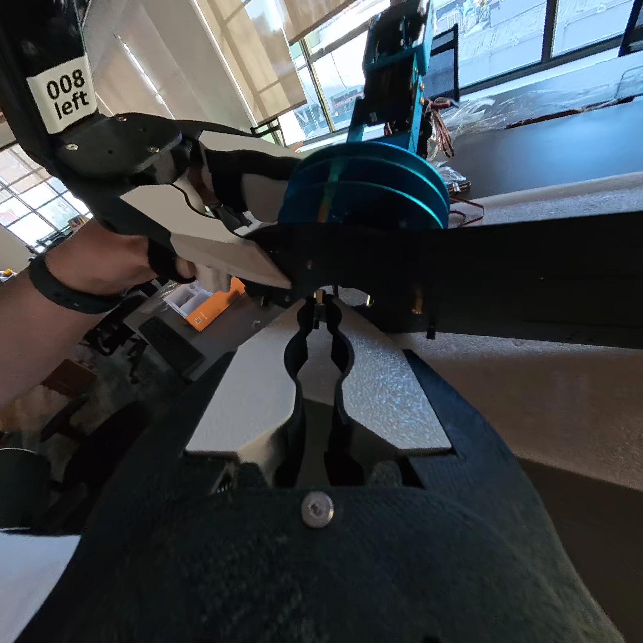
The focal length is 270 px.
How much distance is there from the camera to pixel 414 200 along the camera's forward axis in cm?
14.6

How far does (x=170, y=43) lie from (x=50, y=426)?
213.22 inches

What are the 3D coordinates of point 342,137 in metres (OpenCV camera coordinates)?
(0.285, -2.500, 3.671)

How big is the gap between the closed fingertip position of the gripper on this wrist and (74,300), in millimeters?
216

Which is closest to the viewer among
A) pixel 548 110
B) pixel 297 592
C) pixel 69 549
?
pixel 297 592

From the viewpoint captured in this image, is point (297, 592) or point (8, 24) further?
point (8, 24)

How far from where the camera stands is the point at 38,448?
2.306m

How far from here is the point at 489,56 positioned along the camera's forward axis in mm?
2567

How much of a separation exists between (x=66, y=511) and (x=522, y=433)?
129.6 centimetres

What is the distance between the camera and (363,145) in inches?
5.94

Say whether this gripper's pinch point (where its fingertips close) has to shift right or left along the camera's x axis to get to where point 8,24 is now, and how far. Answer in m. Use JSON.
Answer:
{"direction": "left", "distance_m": 0.127}

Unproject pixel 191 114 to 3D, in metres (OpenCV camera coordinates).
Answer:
(-2.328, -3.707, 4.828)

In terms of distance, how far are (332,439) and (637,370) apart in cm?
19.0

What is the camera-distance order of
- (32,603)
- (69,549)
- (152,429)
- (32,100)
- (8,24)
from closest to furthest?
1. (152,429)
2. (8,24)
3. (32,100)
4. (32,603)
5. (69,549)

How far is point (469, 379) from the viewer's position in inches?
7.53

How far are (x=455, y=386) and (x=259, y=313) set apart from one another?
888 mm

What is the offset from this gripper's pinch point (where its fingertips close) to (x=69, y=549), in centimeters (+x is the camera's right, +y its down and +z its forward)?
(-22.1, 21.4, 8.5)

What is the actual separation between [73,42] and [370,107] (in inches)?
8.20

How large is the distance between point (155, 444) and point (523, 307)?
0.176 metres

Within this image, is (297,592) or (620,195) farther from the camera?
(620,195)

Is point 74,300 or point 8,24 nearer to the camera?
point 8,24

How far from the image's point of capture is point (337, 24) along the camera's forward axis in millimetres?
2987

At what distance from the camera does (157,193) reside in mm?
150

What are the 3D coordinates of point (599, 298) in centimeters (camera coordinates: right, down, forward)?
(12.9, -1.0, 12.5)

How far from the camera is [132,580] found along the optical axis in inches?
1.65

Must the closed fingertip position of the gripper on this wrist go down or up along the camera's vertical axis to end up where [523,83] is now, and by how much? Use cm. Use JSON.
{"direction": "up", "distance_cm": 208.5}

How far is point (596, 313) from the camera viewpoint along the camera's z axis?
0.448 feet
